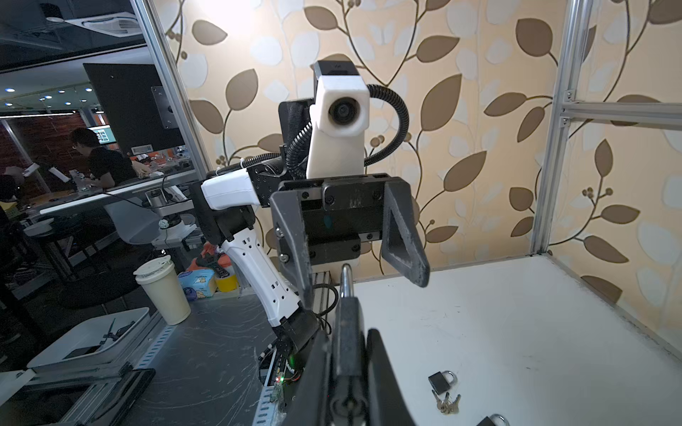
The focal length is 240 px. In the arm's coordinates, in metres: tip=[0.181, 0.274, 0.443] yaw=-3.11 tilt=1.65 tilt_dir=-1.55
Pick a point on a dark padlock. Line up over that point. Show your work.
Dark padlock: pixel (346, 343)
Where the gripper would land: (347, 343)
Error right in the image: about 0.002 m
Error up in the image: about -0.011 m
Image right, in the arm's axes = (cos(yaw), sin(yaw)) = (cos(-3.11), sin(-3.11)) = (-1.000, -0.032)
Image up, in the arm's axes = (-sin(yaw), cos(yaw)) = (0.032, -1.000)
Move = error right * image right + error up * image up = 0.002 * (-1.000, -0.032) + (-0.011) * (0.032, -1.000) = (-0.002, 0.011) m
New position = tip + move = (0.181, 0.274) + (-0.002, 0.011) = (0.179, 0.285) m
Length of the move = sqrt((-0.002)^2 + 0.011^2) = 0.011 m
Lined up before the move (within 0.02 m)? 0.011 < 0.02, so yes
